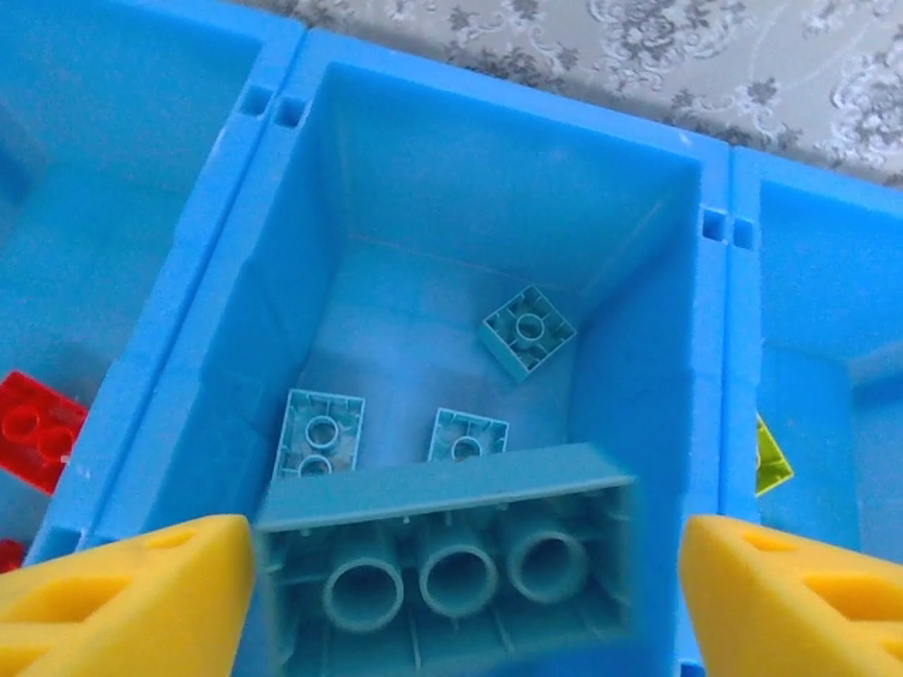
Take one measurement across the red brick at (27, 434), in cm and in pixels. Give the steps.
Physical span: about 3.3 cm
Edges: (11, 472), (49, 387)
Apparent span = sqrt((49 - 11)^2 + (472 - 387)^2) = 93 px
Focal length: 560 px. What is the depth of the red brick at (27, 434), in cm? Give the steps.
Depth = focal length * physical span / apparent span = 560 * 3.3 / 93 = 19.9 cm
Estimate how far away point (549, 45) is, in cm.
26.3
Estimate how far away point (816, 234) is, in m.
0.21
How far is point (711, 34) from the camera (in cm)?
23.5
